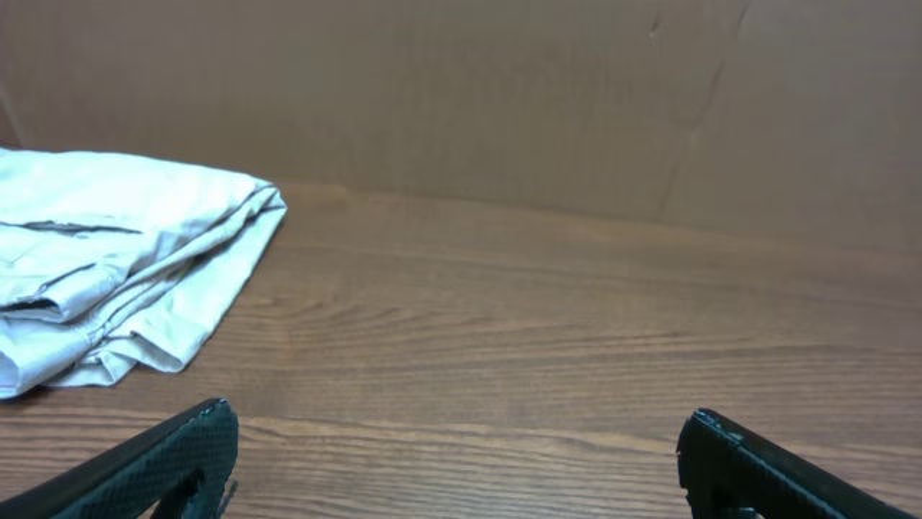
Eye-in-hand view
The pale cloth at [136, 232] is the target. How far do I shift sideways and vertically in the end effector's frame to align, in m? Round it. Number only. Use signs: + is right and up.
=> -0.25, -0.06
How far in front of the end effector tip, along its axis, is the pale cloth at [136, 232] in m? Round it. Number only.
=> 0.25
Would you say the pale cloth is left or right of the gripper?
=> left
